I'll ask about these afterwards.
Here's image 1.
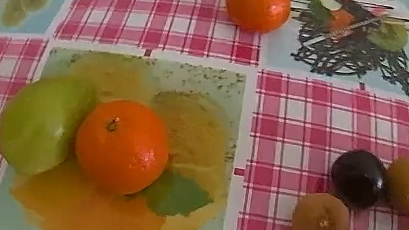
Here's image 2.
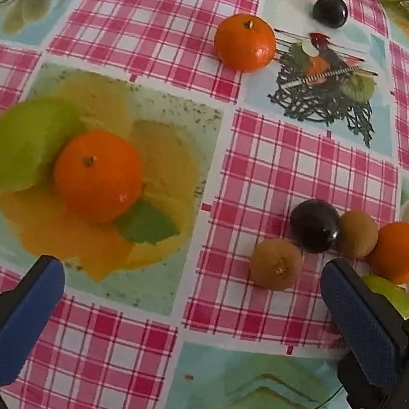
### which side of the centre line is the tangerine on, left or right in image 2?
left

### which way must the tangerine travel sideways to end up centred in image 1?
right

